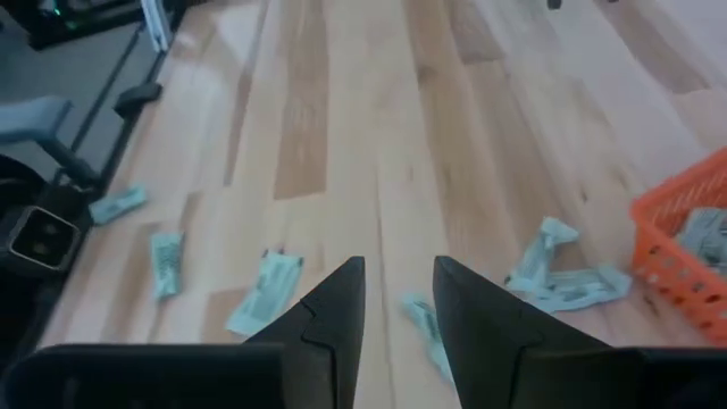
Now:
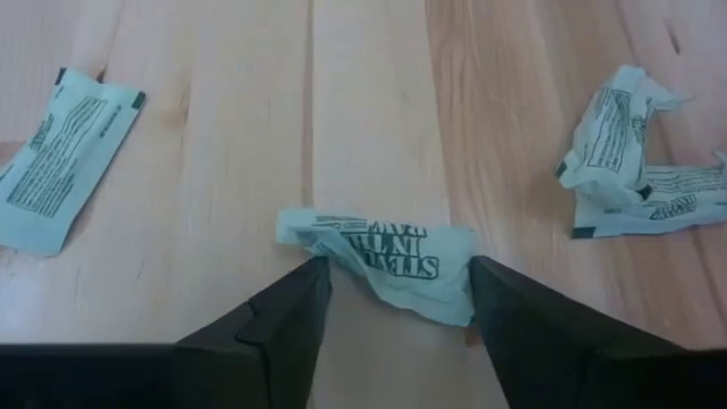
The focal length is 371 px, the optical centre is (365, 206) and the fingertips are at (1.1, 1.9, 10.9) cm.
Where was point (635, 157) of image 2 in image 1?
[542, 270]
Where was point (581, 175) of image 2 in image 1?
[516, 283]
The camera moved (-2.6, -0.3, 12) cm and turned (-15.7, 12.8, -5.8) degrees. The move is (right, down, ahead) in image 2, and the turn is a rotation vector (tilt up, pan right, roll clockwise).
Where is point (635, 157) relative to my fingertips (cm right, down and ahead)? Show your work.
Same point in image 1: (542, 270)
Lens distortion: small
With the camera's turn undone = (542, 270) rotated by (15.7, -12.8, 5.8) degrees = (445, 178)
Shift in x = 445 - 635 = -190 px
Pixels from centre = 445 - 365 = 80 px
Depth = (focal length * move right - pixels from centre * move ahead) / shift = (371 * (-2.6) - 80 * 12) / (-190) = (-964.6 - 960) / (-190) = -1924.6 / (-190) = 10.1 cm
Right of the camera ~ 7.5 cm
Down from the camera ~ -1.4 cm
Offset = (right, down, depth) - fingertips = (7.5, -1.4, 10.1) - (1.1, 1.9, 10.9) = (6.4, -3.3, -0.8) cm
Would the fingertips close on that exact spot? no
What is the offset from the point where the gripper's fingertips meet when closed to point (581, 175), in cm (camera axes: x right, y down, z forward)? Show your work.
Same point in image 1: (516, 283)
Lens distortion: small
With the camera's turn undone = (516, 283) rotated by (15.7, -12.8, 5.8) degrees = (421, 188)
Shift in x = 421 - 581 = -160 px
Pixels from centre = 421 - 365 = 56 px
Depth = (focal length * move right - pixels from centre * move ahead) / shift = (371 * (-2.6) - 56 * 12) / (-160) = (-964.6 - 672) / (-160) = -1636.6 / (-160) = 10.2 cm
Right of the camera = (x - centre x) * depth / focal length = (581 - 365) * 10.2 / 371 = 5.9 cm
Down from the camera = (y - centre y) * depth / focal length = (175 - 206) * 10.2 / 371 = -0.9 cm
Offset = (right, down, depth) - fingertips = (5.9, -0.9, 10.2) - (1.1, 1.9, 10.9) = (4.8, -2.8, -0.7) cm
Would the fingertips close on that exact spot? no
